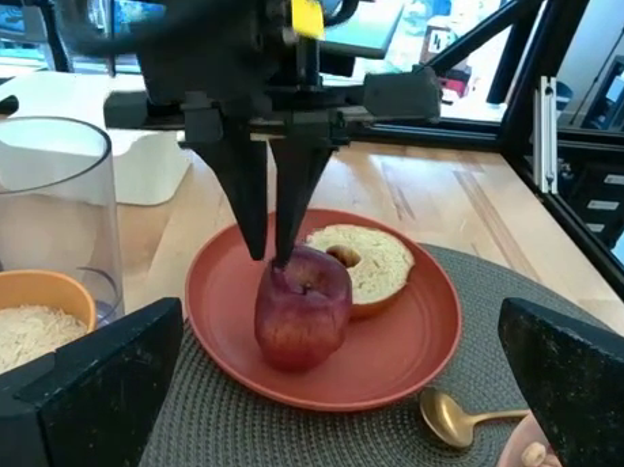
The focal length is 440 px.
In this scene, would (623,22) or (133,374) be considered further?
(623,22)

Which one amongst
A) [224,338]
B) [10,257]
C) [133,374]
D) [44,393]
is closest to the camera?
[44,393]

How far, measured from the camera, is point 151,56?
174mm

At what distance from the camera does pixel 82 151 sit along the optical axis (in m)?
0.265

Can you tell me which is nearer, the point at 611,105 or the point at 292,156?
the point at 292,156

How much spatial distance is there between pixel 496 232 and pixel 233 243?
11.04 inches

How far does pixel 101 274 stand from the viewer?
253 mm

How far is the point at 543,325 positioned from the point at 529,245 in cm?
40.7

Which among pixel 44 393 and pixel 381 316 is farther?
pixel 381 316

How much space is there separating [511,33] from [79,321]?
0.629 meters

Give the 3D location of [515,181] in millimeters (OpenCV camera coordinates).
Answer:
(262, -67, 574)

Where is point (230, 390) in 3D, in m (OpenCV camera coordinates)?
(-0.052, 0.101, 0.279)

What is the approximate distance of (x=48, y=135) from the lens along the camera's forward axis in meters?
0.257

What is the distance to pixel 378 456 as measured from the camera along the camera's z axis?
0.255 meters

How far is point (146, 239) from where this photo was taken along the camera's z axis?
39.8 cm

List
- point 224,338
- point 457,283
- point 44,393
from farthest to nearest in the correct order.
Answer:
point 457,283, point 224,338, point 44,393

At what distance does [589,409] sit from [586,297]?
0.376 m

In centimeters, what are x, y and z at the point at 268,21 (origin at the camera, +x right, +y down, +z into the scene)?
(-1.7, -8.2, 17.0)

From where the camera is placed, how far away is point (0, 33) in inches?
89.89

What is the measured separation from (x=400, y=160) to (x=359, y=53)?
29.9 cm

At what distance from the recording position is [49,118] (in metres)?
0.255

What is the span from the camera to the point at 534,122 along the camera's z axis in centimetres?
59.4

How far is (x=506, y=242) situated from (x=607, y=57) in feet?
10.608
